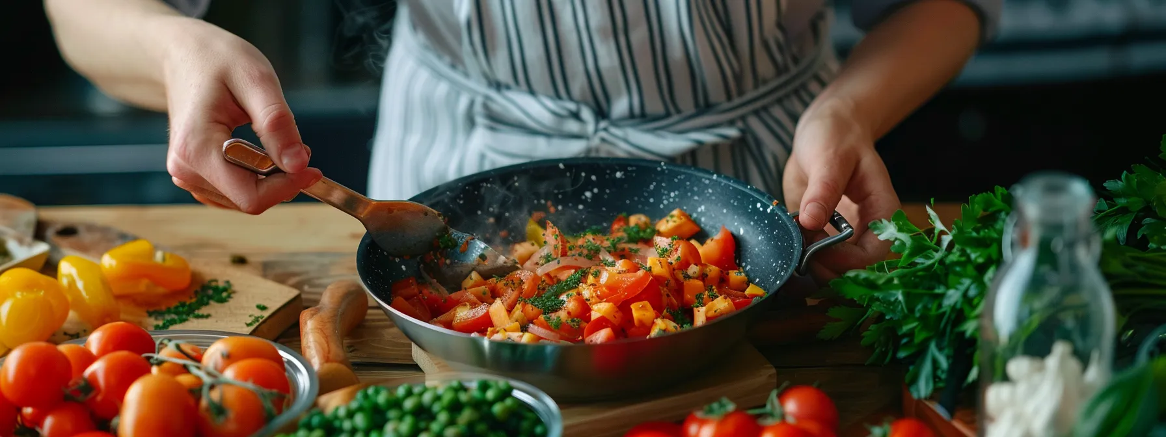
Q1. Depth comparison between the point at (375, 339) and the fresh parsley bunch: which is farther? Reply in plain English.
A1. Between the point at (375, 339) and the fresh parsley bunch, the one lying at greater depth is the point at (375, 339).

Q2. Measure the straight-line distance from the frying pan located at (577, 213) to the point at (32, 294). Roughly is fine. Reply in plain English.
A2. From the frying pan located at (577, 213) to the point at (32, 294) it is 39cm.

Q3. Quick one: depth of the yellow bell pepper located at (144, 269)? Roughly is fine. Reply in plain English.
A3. The yellow bell pepper located at (144, 269) appears at a camera distance of 96cm.

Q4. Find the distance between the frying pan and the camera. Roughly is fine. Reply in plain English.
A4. The distance from the camera to the frying pan comes out to 99cm.

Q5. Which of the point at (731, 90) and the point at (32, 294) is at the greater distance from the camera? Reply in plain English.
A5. Of the point at (731, 90) and the point at (32, 294), the more distant from the viewpoint is the point at (731, 90).

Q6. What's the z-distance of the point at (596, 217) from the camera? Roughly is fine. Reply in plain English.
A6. In this image, the depth of the point at (596, 217) is roughly 99cm.

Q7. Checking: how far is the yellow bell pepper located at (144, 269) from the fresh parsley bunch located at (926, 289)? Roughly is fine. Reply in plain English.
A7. A string stretched from the yellow bell pepper located at (144, 269) to the fresh parsley bunch located at (926, 289) would measure 56cm.

